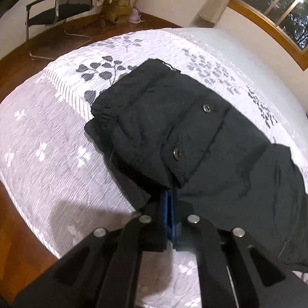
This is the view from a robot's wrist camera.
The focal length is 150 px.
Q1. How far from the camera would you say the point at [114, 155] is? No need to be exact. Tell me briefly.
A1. From the lens, the point at [114, 155] is about 13 centimeters away.

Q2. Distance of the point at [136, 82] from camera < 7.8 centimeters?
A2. Nope

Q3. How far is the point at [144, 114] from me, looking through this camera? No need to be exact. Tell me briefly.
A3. From the lens, the point at [144, 114] is about 14 centimeters away.

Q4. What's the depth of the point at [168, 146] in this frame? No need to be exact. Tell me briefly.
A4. The point at [168, 146] lies at roughly 13 centimeters from the camera.

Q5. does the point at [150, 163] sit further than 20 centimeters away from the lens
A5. Nope

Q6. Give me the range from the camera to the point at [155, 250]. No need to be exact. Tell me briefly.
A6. From the viewpoint of this photo, the point at [155, 250] is 6 centimeters away.

